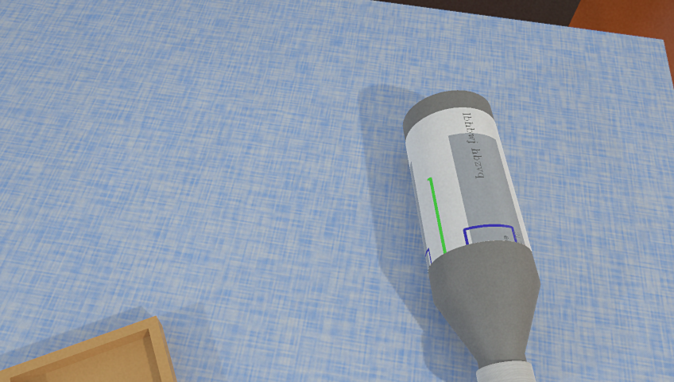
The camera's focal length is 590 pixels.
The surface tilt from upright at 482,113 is 61°.
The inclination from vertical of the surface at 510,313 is 62°.
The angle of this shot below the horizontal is 57°.
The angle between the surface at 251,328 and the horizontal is 0°.
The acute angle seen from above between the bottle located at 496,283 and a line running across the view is 86°.
